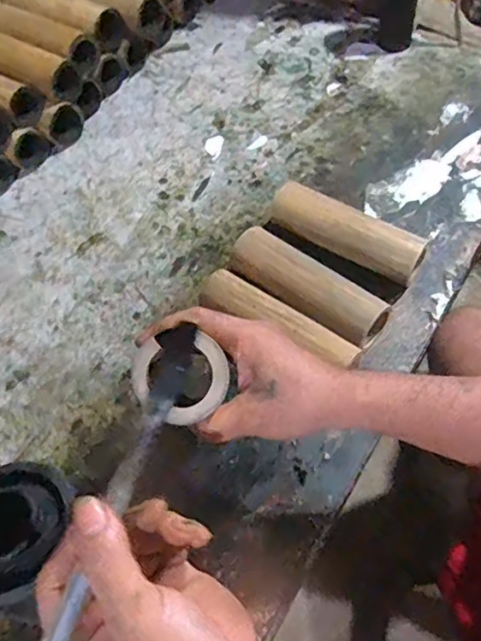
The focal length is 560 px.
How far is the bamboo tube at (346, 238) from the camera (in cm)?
63.4
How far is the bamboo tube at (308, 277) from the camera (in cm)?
59.6
